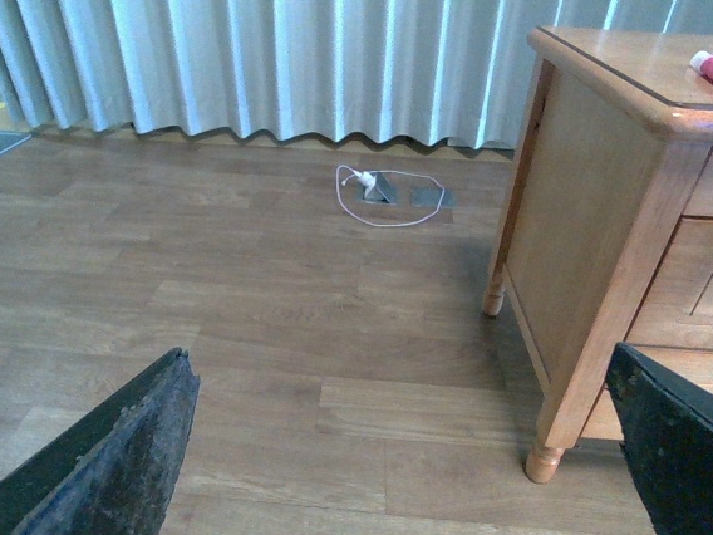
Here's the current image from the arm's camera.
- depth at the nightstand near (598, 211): 56.6 centimeters
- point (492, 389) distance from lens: 85.2 centimeters
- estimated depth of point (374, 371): 88.0 centimeters
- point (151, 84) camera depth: 175.4 centimeters
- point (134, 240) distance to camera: 122.4 centimeters
